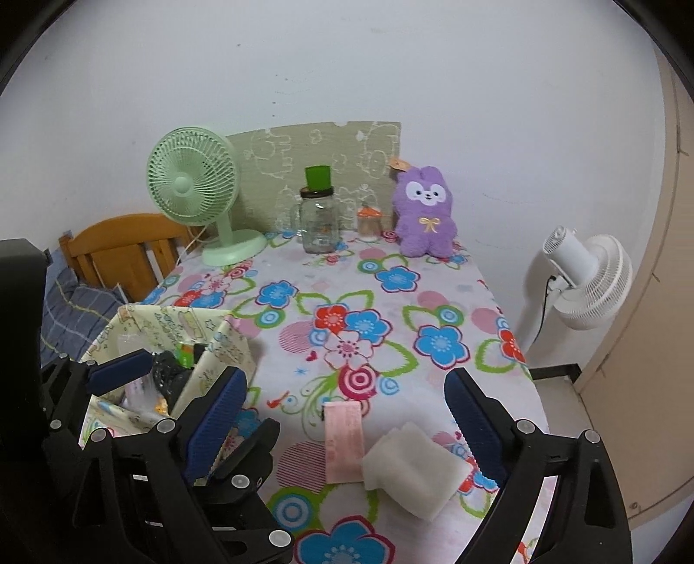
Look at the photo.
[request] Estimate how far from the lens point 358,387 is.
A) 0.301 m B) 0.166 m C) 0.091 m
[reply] A
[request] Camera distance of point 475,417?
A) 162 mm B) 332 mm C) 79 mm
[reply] C
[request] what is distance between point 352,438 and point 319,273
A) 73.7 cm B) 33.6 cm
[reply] B
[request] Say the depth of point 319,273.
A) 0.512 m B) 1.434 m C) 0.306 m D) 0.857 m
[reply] A
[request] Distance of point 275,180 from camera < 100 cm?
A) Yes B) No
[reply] A
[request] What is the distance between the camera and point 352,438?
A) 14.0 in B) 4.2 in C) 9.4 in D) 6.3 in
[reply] C
